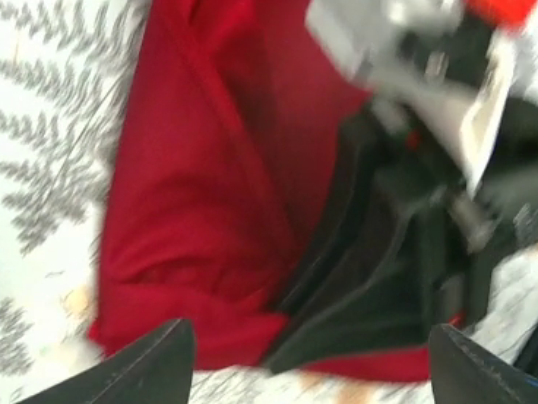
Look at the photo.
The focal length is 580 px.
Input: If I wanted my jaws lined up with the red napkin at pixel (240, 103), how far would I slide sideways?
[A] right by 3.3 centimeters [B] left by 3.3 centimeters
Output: B
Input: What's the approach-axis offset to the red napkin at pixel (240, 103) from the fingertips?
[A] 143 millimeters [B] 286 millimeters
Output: A
